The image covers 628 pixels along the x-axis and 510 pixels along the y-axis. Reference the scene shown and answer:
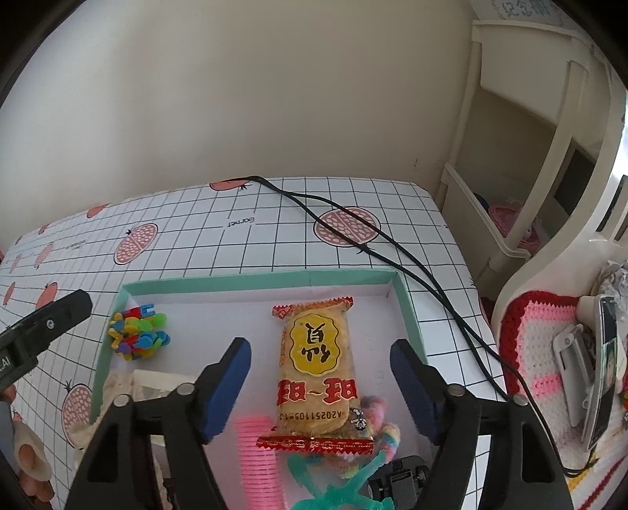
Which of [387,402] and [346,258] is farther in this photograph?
[346,258]

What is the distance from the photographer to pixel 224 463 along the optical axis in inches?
4.34

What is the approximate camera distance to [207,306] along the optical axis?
17.9 centimetres

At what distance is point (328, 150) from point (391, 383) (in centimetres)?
34.9

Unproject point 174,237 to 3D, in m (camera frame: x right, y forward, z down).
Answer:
(-0.165, 0.238, -0.045)

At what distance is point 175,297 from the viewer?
17.4 centimetres

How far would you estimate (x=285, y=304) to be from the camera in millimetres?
182

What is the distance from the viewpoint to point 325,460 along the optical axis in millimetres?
97

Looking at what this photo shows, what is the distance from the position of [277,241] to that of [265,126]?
0.731 feet

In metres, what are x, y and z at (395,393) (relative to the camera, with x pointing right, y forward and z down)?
(0.052, 0.143, 0.079)

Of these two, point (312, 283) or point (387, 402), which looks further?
point (312, 283)

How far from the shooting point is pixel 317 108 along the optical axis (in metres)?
0.298

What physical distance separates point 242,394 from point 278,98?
1.217 ft

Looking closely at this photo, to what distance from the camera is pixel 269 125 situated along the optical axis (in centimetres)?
31.7

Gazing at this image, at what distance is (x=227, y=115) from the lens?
296mm

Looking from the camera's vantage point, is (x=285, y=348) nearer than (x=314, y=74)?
Yes

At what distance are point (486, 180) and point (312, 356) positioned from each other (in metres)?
0.442

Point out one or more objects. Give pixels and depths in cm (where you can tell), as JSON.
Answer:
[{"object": "cream lace cloth", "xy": [118, 392]}, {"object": "multicoloured block toy", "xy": [137, 333], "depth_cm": 13.2}, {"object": "pink comb", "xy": [259, 459], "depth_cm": 9.7}, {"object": "mint-green box", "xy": [255, 279], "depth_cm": 17.1}, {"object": "crocheted mat", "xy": [541, 353]}]
